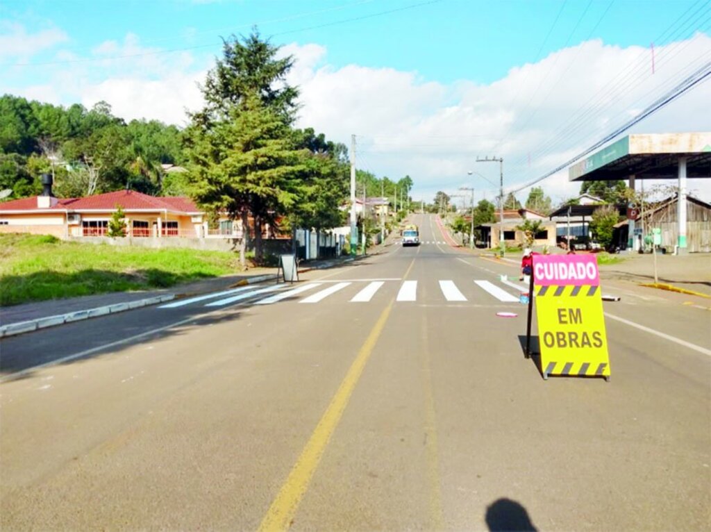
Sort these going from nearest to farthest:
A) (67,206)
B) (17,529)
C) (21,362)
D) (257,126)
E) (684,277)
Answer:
1. (17,529)
2. (21,362)
3. (684,277)
4. (257,126)
5. (67,206)

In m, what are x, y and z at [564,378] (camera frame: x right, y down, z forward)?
(2.49, 1.35, 6.89)

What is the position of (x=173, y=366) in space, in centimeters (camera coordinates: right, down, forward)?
(-240, 132, 761)

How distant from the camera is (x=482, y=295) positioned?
1666 cm

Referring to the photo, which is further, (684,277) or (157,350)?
(684,277)

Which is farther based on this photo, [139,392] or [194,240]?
[194,240]

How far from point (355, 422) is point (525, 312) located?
8.42 meters

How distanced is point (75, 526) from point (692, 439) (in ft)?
15.3

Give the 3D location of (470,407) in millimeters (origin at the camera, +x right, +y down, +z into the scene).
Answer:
(1130, 1389, 5676)

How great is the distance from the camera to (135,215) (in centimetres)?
4759

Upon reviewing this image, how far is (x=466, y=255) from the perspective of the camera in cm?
5588

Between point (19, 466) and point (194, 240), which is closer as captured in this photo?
point (19, 466)

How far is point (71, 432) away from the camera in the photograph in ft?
16.7

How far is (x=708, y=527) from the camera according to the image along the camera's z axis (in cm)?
340

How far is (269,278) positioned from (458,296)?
12.1 metres

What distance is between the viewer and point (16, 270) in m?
20.0

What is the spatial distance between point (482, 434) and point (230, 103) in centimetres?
3057

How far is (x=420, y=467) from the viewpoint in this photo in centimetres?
420

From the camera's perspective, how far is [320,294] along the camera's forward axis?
17422mm

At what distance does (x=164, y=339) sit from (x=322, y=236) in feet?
141

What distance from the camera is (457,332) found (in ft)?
33.0

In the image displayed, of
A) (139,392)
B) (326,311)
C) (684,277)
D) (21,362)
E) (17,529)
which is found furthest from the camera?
(684,277)

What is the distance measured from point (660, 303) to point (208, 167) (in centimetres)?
2192
